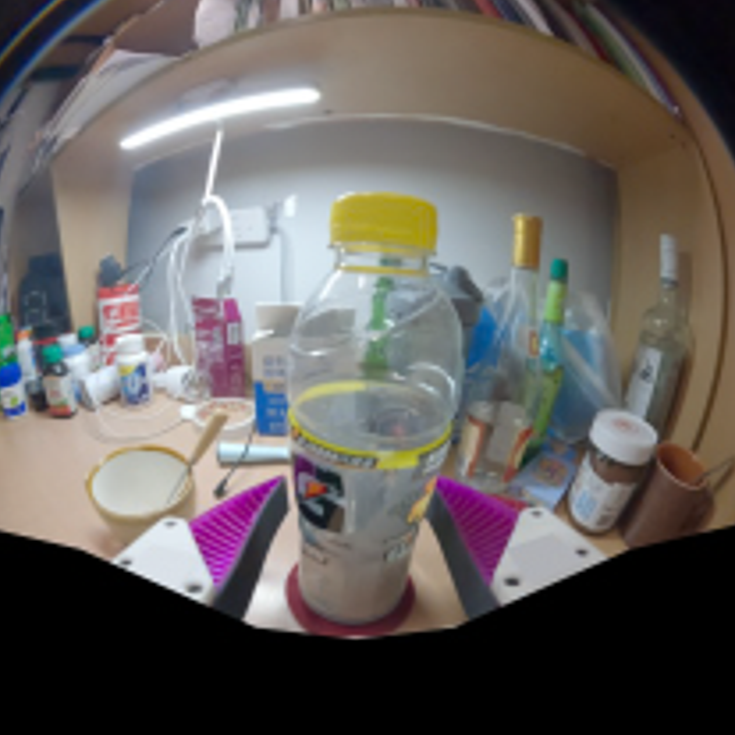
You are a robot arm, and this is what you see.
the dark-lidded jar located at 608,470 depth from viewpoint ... 0.202 meters
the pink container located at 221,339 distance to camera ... 0.428 meters
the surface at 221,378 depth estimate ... 0.454 meters
